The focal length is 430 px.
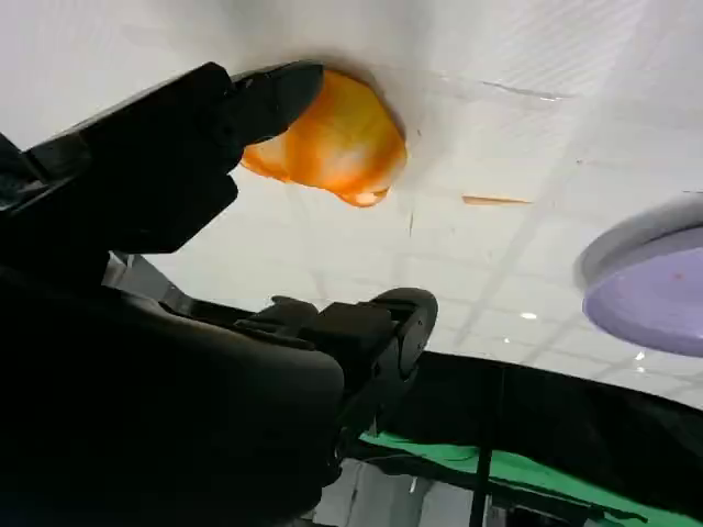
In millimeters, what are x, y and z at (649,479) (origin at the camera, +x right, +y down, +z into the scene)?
(588, 419, 841)

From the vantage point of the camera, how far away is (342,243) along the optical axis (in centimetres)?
38.0

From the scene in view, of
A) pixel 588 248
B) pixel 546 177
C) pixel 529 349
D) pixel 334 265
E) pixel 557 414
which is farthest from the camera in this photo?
pixel 557 414

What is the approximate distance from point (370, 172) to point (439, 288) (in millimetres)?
214

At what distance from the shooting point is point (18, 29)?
0.805ft

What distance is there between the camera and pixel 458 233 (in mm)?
322

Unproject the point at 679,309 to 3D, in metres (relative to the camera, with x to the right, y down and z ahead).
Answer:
(0.253, 0.032, 0.329)

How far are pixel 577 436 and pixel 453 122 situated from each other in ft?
2.909

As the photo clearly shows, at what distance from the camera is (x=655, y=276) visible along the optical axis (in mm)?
299

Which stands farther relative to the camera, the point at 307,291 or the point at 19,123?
the point at 307,291

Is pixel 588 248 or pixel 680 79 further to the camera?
pixel 588 248

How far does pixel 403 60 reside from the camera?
0.667 feet

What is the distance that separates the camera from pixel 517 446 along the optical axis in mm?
864

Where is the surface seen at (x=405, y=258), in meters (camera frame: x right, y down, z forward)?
(0.047, -0.008, 0.376)

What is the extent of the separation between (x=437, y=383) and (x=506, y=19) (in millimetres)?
832

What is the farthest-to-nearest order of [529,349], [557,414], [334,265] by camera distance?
[557,414] > [529,349] > [334,265]

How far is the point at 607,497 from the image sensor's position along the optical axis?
0.863 m

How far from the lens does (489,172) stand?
0.256 metres

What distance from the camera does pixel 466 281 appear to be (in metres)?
0.387

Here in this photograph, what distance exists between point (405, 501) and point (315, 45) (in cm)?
167.4

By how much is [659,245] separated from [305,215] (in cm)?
24.3

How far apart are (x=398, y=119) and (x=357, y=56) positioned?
0.140ft

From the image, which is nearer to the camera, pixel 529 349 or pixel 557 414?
pixel 529 349
